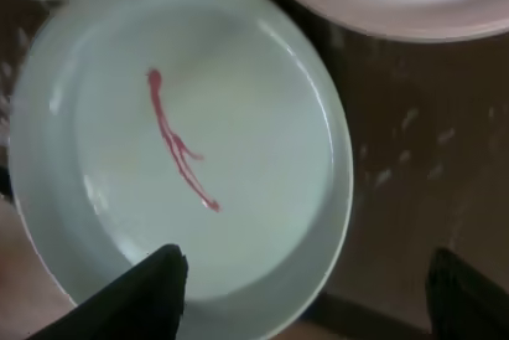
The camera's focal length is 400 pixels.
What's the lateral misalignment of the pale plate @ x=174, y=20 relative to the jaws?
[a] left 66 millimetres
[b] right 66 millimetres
a
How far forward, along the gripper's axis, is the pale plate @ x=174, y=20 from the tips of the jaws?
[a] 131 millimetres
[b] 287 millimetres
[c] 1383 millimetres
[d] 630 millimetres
a
